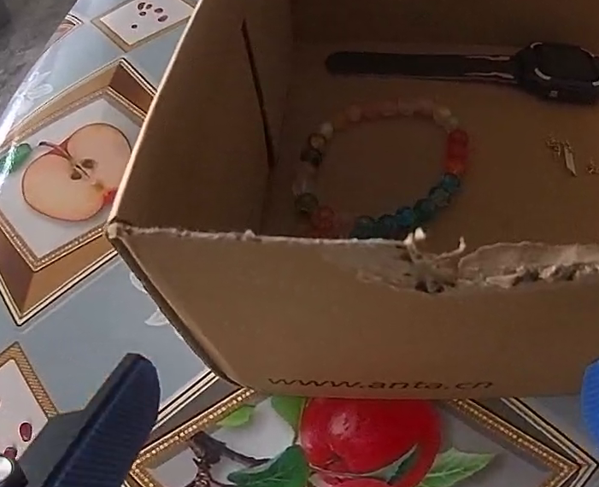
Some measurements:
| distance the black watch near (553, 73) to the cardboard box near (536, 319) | 19.7 cm |
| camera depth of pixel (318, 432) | 18.9 cm |
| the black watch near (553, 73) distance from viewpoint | 25.5 cm |
